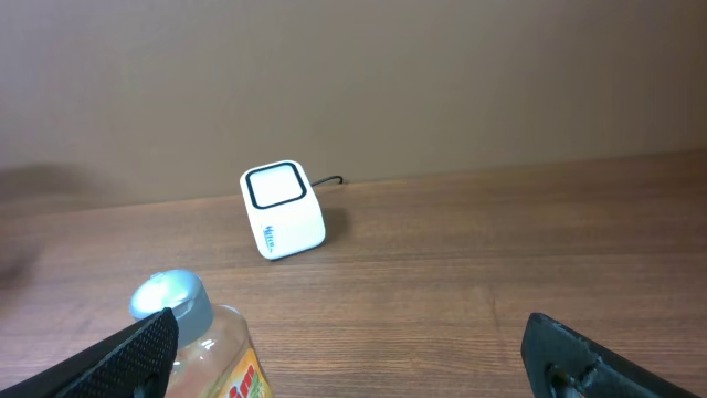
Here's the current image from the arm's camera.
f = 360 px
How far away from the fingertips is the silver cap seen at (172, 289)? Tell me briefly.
roughly 4.0 inches
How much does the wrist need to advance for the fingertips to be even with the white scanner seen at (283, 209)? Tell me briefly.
Approximately 13.1 inches.
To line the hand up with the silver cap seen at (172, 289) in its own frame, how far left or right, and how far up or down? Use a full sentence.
It's 3.1 inches left and 1.3 inches down in the gripper's frame.
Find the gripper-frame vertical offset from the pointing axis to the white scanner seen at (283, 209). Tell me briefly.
Move 5.1 inches down.
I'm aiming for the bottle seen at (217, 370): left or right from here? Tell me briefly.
left
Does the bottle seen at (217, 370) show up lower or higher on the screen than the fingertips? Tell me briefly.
The bottle seen at (217, 370) is lower in the frame.
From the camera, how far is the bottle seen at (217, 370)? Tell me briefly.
It's roughly 6.7 inches from the lens.
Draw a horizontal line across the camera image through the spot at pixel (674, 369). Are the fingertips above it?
Yes.
